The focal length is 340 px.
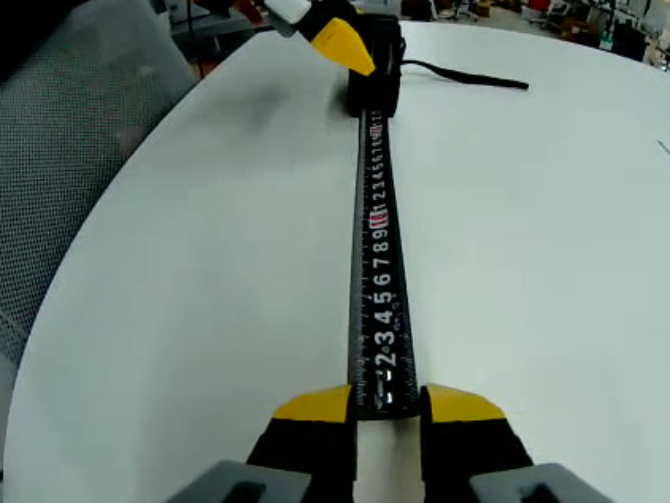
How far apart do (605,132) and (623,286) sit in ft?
0.69

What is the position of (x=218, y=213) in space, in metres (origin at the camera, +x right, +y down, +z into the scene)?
(-0.077, -0.024, 0.211)

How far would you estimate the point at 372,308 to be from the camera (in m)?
0.14

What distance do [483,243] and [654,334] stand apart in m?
0.12

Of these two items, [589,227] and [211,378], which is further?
[589,227]

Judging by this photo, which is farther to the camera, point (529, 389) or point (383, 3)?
point (383, 3)

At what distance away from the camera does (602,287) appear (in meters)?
0.14

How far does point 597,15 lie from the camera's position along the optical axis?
8.581ft

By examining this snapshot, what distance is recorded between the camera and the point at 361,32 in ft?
0.77

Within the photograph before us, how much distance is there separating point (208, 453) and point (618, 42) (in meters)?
5.47

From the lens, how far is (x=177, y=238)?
0.656 feet

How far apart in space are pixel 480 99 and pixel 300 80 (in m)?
0.20

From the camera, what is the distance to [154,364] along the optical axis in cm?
14.6

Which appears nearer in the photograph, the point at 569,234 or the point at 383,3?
the point at 569,234

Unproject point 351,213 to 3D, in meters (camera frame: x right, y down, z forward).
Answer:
(0.010, -0.023, 0.198)

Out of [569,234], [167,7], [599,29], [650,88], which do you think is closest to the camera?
[569,234]

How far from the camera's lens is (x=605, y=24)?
8.573ft

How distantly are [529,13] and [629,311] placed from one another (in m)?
5.60

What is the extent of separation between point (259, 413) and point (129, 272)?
0.413 ft

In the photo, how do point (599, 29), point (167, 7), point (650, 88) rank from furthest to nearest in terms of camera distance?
point (599, 29), point (167, 7), point (650, 88)

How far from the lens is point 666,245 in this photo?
5.90 inches

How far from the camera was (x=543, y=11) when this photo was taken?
10.863 ft

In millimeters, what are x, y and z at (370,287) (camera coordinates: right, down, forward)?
(16, 16, 148)
